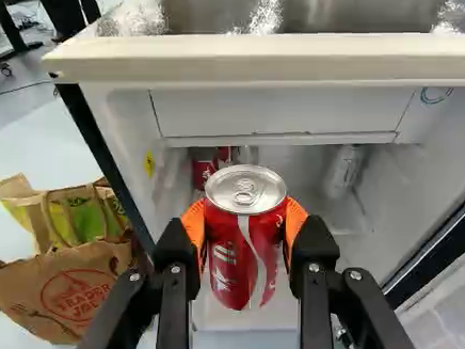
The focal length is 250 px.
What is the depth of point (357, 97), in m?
0.31
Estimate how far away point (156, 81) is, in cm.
20.7
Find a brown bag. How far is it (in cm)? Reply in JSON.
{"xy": [53, 292], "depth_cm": 61.8}
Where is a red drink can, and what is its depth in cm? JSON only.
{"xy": [245, 202], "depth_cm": 15.6}
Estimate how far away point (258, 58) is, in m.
0.20
